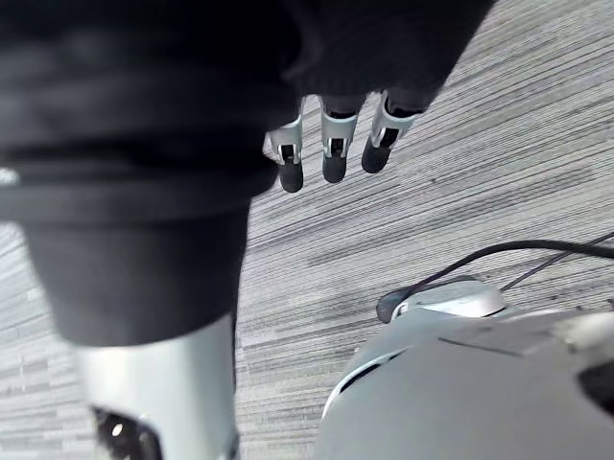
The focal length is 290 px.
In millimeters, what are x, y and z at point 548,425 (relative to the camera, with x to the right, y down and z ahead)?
(77, 57, 88)

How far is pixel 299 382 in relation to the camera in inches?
29.35

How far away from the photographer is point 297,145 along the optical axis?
6.46 inches

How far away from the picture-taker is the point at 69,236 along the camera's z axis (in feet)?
0.226

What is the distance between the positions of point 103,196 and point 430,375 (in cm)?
14.3

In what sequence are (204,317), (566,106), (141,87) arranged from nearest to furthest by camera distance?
(141,87) → (204,317) → (566,106)

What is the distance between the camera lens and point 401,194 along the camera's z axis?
26.40 inches

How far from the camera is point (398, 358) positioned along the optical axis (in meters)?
0.162

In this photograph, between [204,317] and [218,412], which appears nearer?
[204,317]

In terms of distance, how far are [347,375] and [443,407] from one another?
9.1cm

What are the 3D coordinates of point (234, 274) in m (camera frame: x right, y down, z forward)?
(-0.020, 0.011, 0.091)

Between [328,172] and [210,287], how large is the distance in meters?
0.147

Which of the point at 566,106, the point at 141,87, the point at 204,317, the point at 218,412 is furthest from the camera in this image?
the point at 566,106

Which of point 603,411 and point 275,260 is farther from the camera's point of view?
point 275,260

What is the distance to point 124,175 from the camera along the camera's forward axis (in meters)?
0.061

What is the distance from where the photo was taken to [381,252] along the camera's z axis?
0.683m

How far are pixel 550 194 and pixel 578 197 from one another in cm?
4.6

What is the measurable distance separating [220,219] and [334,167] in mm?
138

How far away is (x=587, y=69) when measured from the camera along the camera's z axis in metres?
0.558

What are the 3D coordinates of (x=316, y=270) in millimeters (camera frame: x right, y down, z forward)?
(45, 76, 740)

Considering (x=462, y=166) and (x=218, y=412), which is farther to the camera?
(x=462, y=166)

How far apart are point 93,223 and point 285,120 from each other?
4.9cm

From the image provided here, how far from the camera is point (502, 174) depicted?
60.2 centimetres
